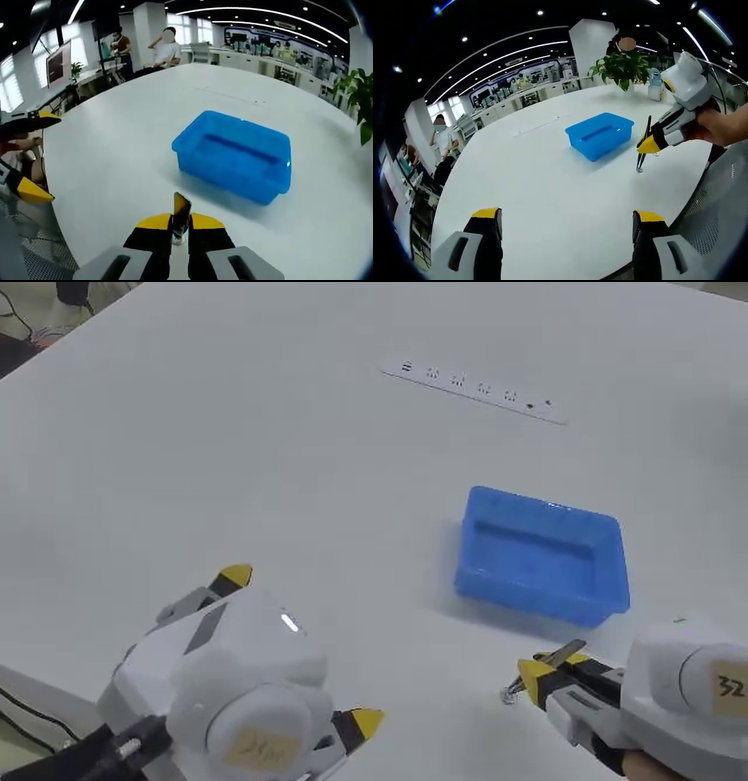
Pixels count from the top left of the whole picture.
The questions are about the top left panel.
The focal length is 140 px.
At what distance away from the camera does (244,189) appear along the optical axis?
172 mm

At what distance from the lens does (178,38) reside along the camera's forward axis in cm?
439.6

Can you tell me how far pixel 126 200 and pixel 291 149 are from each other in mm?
335

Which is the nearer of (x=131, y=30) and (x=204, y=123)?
(x=204, y=123)

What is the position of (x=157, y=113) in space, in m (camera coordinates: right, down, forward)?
(-0.080, -0.075, 0.384)

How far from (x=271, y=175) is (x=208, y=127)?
5.85 inches

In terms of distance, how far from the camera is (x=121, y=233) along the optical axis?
142 mm

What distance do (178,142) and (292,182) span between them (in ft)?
0.686

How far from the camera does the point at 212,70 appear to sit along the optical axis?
810 millimetres

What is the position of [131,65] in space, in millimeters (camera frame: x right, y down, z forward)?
(-955, -1332, 2131)

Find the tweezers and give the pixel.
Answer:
(180,206)

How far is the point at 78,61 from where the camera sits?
8.627 ft

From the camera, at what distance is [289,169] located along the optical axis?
150 millimetres

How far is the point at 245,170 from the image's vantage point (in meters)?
0.217

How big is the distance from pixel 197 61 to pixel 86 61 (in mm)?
3080

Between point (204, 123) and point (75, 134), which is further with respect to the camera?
point (75, 134)

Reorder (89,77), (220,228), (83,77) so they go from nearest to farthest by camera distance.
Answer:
(220,228), (89,77), (83,77)

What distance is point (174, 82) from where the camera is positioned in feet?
1.996
